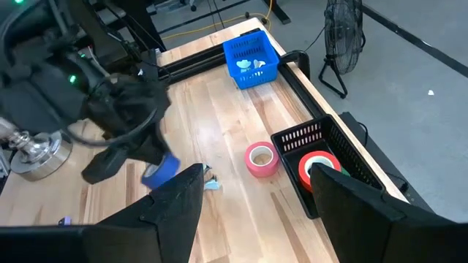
On which side, left or right, of the fingers is the black slotted basket at [317, 135]? Answer in a sentence.
With the gripper as reference, the black slotted basket at [317, 135] sits to the right.
Do we move right or left to line up with the blue roll at [155, 178]? Answer in a sentence.
The blue roll at [155, 178] lies to the gripper's left.
How much reach is still needed along the approach axis to get level with the blue roll at [155, 178]? Answer in a sentence.
Measured along the approach axis, the fingertips are short of the blue roll at [155, 178] by 19.6 centimeters.
How much approach distance remains between the fingertips and the black slotted basket at [317, 135]? Answer in a sentence.
The axial distance from the jaws to the black slotted basket at [317, 135] is 30.7 centimeters.
